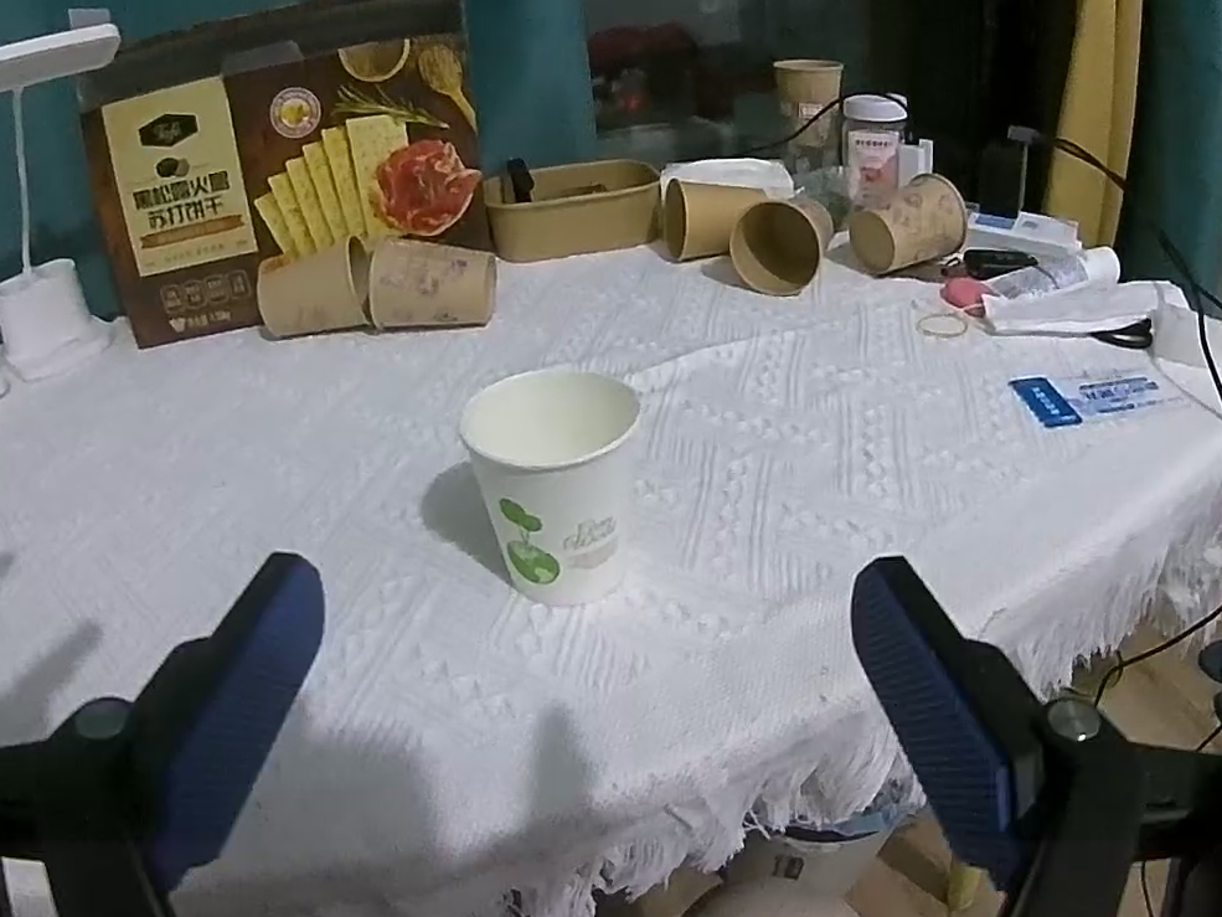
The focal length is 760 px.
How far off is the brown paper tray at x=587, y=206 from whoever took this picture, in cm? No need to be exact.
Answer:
Somewhere near 67cm.
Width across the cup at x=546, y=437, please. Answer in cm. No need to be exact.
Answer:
Looks like 6cm.
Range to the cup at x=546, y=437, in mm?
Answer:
It's 328mm away.
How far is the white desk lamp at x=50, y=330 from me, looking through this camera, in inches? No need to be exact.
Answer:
Maybe 23in.
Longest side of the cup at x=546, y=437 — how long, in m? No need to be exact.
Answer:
It comes to about 0.10m.
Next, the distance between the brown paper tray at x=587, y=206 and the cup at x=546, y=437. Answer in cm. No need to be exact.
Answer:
I'd say 38cm.
